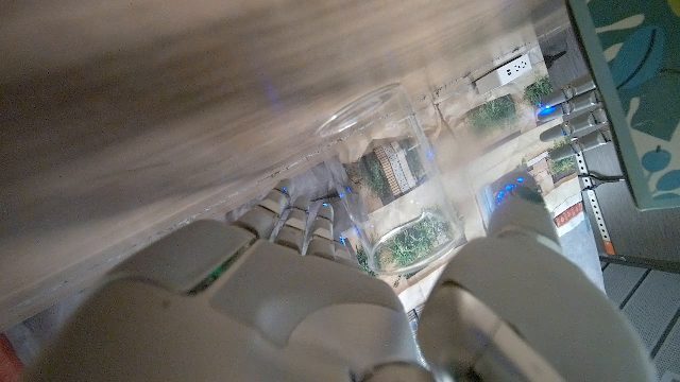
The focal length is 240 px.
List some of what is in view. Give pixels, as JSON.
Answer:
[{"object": "clear glass beaker", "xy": [392, 175]}, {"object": "tissue box", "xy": [636, 97]}]

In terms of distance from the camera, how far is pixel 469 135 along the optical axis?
26.89 inches

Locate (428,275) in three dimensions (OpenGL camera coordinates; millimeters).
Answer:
(221, -185, -618)

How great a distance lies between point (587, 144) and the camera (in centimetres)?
29.9

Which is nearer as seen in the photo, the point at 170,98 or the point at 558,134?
the point at 170,98

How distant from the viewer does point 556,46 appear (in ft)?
5.07

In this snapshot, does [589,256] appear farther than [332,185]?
Yes

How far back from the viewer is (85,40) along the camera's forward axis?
0.03 meters

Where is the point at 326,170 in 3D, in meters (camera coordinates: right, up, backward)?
(-0.041, 0.062, -0.546)

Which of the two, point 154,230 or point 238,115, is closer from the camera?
point 238,115

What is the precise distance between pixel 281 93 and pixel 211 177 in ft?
0.26

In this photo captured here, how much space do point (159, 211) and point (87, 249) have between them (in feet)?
0.14

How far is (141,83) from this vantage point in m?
0.04

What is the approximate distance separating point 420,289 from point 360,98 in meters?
0.58

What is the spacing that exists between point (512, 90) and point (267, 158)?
907 mm

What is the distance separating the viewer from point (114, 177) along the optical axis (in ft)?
0.21

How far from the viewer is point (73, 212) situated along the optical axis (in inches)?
2.87

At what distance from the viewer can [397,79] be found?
135 millimetres
